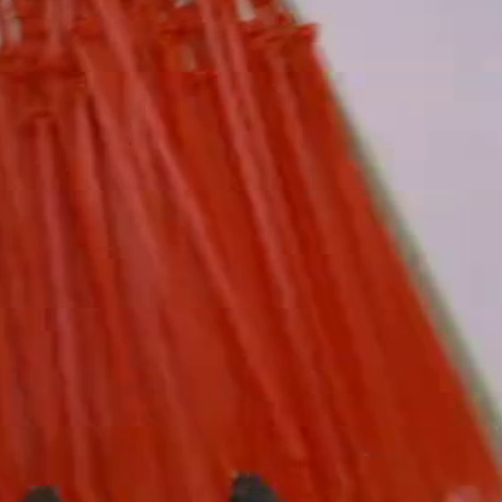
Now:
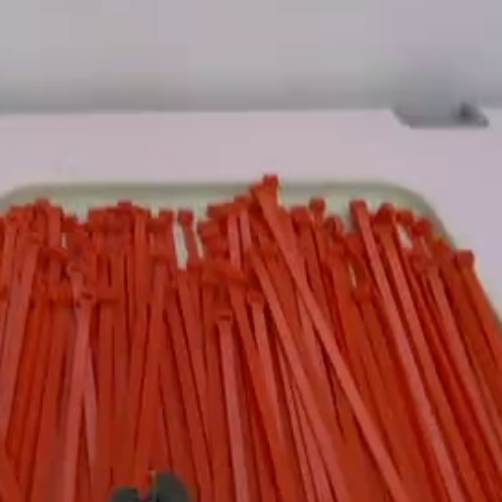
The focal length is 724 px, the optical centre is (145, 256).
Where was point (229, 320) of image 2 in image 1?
[48, 117]
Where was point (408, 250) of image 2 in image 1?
[250, 23]
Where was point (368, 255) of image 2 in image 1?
[205, 31]
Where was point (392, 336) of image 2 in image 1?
[229, 127]
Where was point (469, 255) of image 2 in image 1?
[315, 28]
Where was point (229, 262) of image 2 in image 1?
[48, 47]
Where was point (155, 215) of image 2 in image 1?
out of view
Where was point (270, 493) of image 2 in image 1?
[95, 315]
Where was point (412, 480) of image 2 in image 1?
[246, 286]
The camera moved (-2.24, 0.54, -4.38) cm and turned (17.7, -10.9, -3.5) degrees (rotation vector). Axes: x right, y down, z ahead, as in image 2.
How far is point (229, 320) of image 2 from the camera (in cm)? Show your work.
Match in image 1: (48, 117)
Lens distortion: small
With the camera's turn undone = (48, 117) rotated by (-17.7, 10.9, 3.5) degrees = (189, 342)
Parallax in x = 189 - 229 = -40 px
Pixels from centre = 189 - 145 = 44 px
Depth = (focal length × move right - pixels from centre × move ahead) / parallax = (724 × (-2.24) - 44 × (-4.38)) / (-40) = (-1621.76 - (-192.72)) / (-40) = -1429.04 / (-40) = 35.7 cm
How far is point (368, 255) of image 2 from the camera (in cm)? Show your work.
Match in image 1: (205, 31)
Lens distortion: small
With the camera's turn undone = (205, 31) rotated by (-17.7, 10.9, 3.5) degrees = (349, 267)
Parallax in x = 349 - 368 = -19 px
Pixels from centre = 349 - 145 = 204 px
Depth = (focal length × move right - pixels from centre × move ahead) / parallax = (724 × (-2.24) - 204 × (-4.38)) / (-19) = (-1621.76 - (-893.52)) / (-19) = -728.24 / (-19) = 38.3 cm
